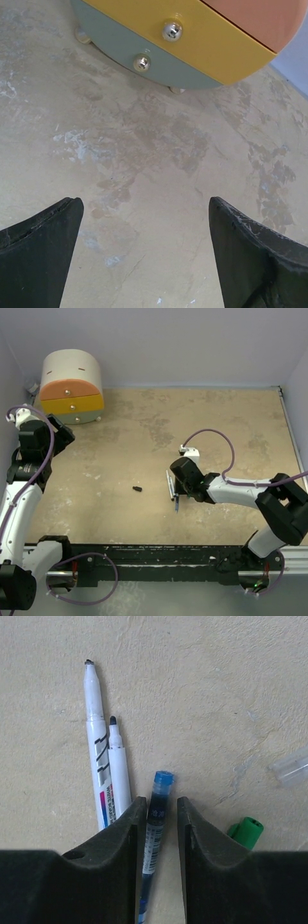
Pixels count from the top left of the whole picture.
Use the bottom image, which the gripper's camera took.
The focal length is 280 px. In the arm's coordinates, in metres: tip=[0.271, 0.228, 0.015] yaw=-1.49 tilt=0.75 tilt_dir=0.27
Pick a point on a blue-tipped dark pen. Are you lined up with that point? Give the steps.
Blue-tipped dark pen: pixel (162, 783)
Going straight down, the gripper lands at: (161, 803)
Gap right in the picture ≈ 0.001 m
Gap up in the picture ≈ 0.012 m
Picture right, in the arm's axes = (cos(yaw), sin(yaw)) = (cos(-1.49), sin(-1.49)) = (0.081, -0.997)
Picture up, in the arm's axes = (-sin(yaw), cos(yaw)) = (0.997, 0.081)
Move = gap right × picture right + gap up × picture up = 0.001 × (0.081, -0.997) + 0.012 × (0.997, 0.081) = (0.012, 0.000) m
Target = tip + move = (0.271, 0.228) + (0.012, 0.000) = (0.283, 0.228) m
Length of the move = √(0.012² + 0.000²) = 0.012 m
Lined up (within 0.02 m)? 0.012 < 0.02, so yes
